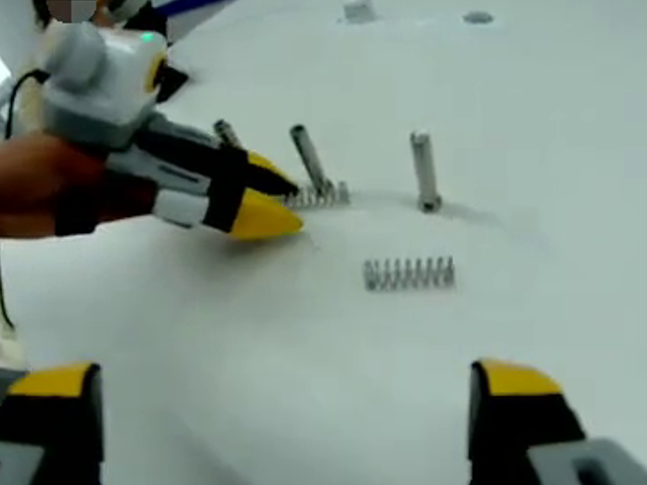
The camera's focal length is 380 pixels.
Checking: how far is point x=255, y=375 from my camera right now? 8.1 in
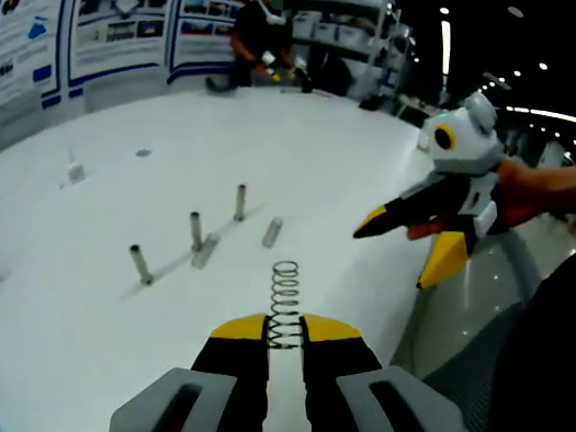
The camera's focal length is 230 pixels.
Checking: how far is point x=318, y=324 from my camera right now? 3.8 in
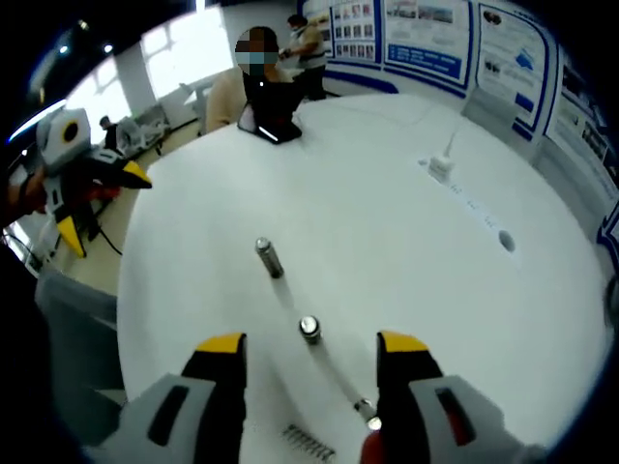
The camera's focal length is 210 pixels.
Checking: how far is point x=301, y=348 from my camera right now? 6.6 in
